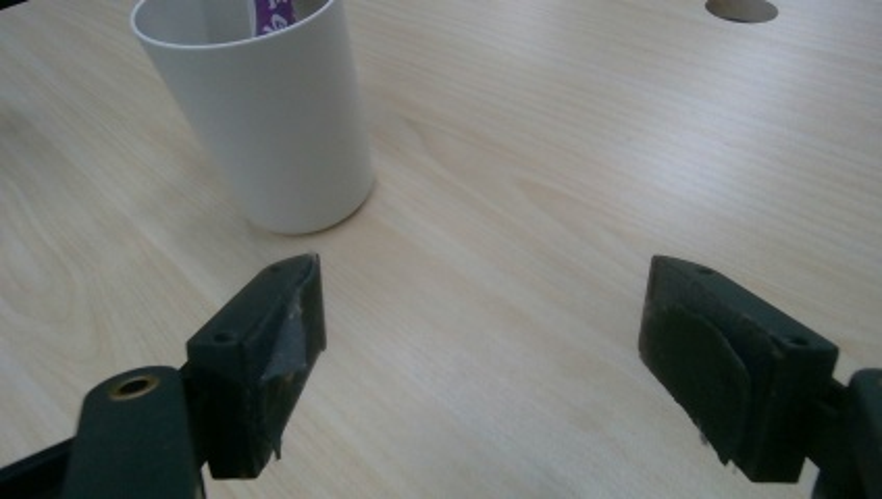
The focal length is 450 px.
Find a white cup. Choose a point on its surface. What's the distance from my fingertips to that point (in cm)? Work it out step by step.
Where the fingertips would meet: at (476, 275), depth ≈ 11.2 cm
White cup: at (265, 88), depth ≈ 16.0 cm
Ahead = object depth − fingertip depth = 16.0 − 11.2 = 4.8 cm
Right of the fingertips ≈ -7.1 cm
Down from the fingertips ≈ -6.4 cm
Straight-line distance = √(ahead² + right² + down²) = √(4.8² + (-7.1)² + (-6.4)²) = 10.7 cm
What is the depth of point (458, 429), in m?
0.160
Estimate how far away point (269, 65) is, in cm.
15.4
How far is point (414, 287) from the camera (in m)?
0.199
